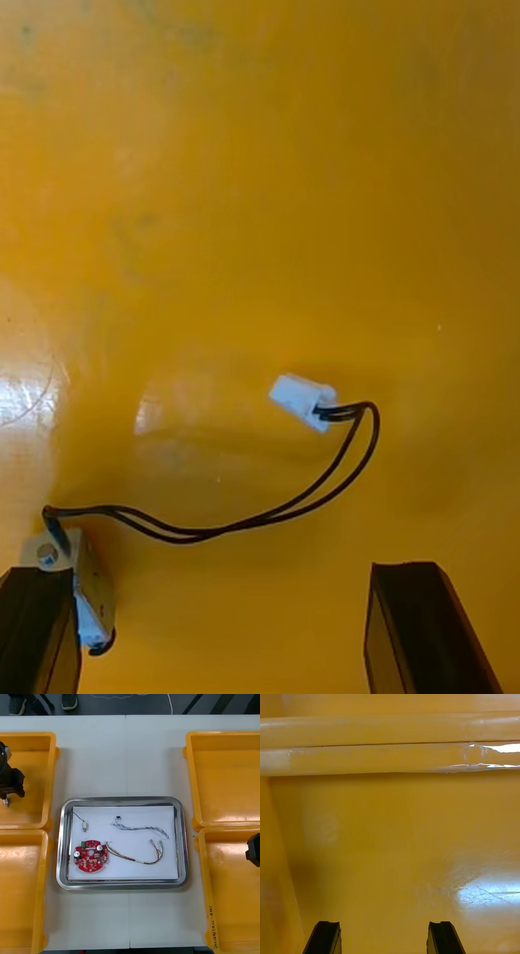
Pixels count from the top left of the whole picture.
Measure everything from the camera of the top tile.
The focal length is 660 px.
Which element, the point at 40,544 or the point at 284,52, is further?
the point at 40,544

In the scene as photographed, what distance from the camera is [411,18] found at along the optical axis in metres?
0.076

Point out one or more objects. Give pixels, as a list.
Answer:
- black cable (248, 521)

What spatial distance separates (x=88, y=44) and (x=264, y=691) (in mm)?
134

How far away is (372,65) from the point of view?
3.10 inches

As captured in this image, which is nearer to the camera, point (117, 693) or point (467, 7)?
point (467, 7)

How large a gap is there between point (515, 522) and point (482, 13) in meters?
0.088

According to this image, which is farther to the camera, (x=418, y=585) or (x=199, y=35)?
(x=418, y=585)

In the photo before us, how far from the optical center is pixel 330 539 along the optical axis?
4.87 inches

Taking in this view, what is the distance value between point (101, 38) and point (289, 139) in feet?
0.087

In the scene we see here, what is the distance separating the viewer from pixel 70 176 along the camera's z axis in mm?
84

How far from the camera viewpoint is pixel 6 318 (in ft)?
0.311

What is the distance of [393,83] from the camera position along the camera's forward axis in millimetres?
80

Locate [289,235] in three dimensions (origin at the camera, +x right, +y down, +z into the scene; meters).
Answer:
(0.004, -0.015, 0.090)

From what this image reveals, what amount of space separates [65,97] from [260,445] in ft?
0.204

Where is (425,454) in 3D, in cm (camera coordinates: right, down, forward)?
(2.8, 1.8, 11.4)

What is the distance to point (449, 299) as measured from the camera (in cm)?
9.8

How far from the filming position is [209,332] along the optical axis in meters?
0.098
